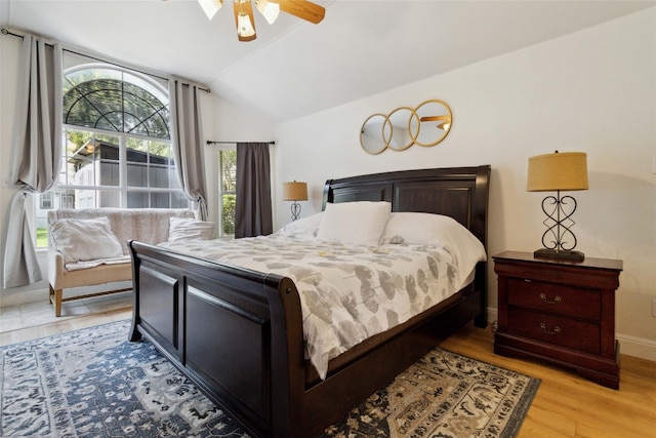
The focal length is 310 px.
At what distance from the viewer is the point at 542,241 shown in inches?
100.0

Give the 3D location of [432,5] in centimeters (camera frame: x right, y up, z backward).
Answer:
(83, 170, -249)

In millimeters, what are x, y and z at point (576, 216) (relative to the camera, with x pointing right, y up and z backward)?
(1923, 16, -2420)

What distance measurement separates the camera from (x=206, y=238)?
411 centimetres

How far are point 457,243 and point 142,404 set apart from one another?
7.52 feet

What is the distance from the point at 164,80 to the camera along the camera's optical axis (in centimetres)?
443

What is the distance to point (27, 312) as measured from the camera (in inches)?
123

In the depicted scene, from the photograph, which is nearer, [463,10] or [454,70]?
[463,10]

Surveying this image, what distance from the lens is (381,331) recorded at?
1.53m

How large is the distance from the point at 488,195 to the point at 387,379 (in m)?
1.88

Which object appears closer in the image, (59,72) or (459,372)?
(459,372)

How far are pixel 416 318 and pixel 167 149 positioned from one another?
14.2 feet

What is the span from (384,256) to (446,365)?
84cm

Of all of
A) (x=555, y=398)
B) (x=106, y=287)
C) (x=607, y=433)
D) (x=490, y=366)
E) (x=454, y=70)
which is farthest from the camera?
(x=106, y=287)

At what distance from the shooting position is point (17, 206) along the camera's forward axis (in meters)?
3.27

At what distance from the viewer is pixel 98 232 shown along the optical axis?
3.47m

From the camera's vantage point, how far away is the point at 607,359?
1.83 m

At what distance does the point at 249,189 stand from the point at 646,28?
4.43m

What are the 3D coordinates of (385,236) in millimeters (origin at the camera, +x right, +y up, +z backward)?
(501, -151, -2703)

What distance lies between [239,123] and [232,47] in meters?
1.54

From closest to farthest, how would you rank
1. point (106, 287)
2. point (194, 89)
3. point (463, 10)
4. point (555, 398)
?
1. point (555, 398)
2. point (463, 10)
3. point (106, 287)
4. point (194, 89)

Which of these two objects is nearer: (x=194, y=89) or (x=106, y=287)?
(x=106, y=287)

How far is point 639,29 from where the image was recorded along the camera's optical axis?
215cm
